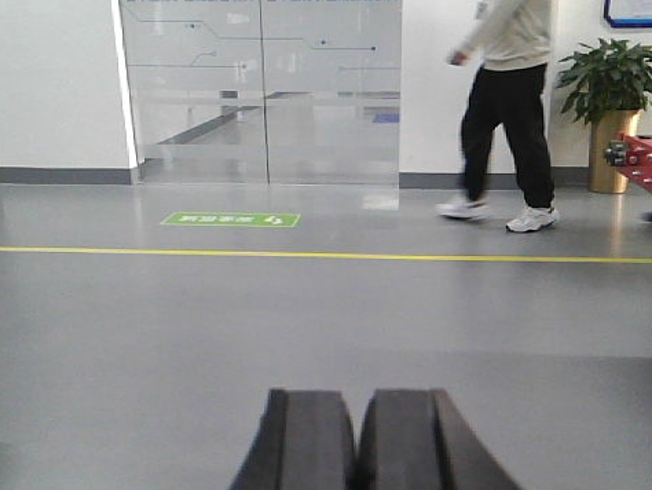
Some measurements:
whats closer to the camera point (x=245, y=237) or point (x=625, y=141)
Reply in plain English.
Of the two, point (x=245, y=237) and point (x=625, y=141), the one nearest the camera is point (x=625, y=141).
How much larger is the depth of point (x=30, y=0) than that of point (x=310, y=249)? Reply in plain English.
Relative to point (x=310, y=249), point (x=30, y=0) is further back by 1.2 m.
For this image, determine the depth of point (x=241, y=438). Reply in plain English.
Looking through the camera, point (x=241, y=438) is about 1.8 m away.
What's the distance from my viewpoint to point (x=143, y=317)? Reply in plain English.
The depth of point (x=143, y=317) is 2.5 m.
